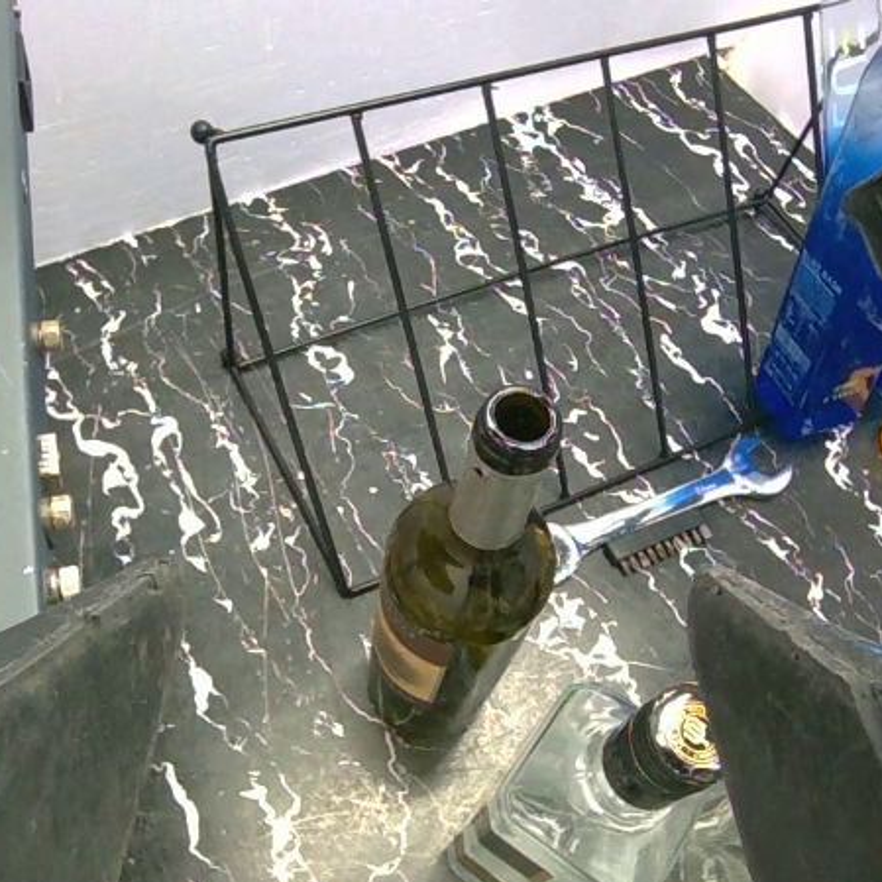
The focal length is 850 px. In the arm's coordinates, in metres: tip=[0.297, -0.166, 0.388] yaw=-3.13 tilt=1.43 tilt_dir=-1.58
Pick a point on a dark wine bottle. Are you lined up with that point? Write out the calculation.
Dark wine bottle: at (470, 549)
Where the gripper would land if it went straight down: (351, 861)
Offset right in the image: about 0.033 m
Offset up in the image: about 0.087 m
Image right, in the arm's axes = (cos(yaw), sin(yaw)) = (cos(-3.13), sin(-3.13)) = (-1.000, -0.012)
Image up, in the arm's axes = (-sin(yaw), cos(yaw)) = (0.012, -1.000)
Move = offset right * image right + offset up * image up = 0.033 * (-1.000, -0.012) + 0.087 * (0.012, -1.000) = (-0.032, -0.087) m
Goal = tip + move = (0.297, -0.166) + (-0.032, -0.087) = (0.265, -0.253) m
Distance to move = sqrt((-0.032)^2 + (-0.087)^2) = 0.093 m
Lined up (within 0.02 m)? 0.093 >= 0.02, so no
